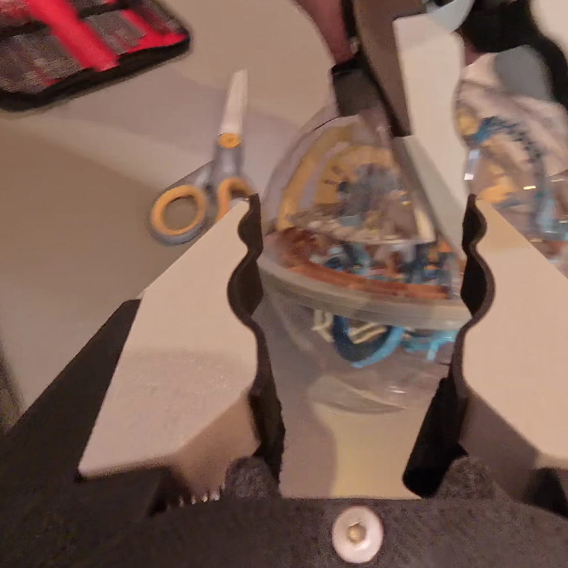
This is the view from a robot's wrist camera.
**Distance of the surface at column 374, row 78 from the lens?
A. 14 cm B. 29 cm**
A. 14 cm

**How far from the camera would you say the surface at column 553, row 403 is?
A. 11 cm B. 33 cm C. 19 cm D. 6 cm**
D. 6 cm

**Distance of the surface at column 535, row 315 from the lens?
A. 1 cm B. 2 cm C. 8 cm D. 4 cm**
C. 8 cm

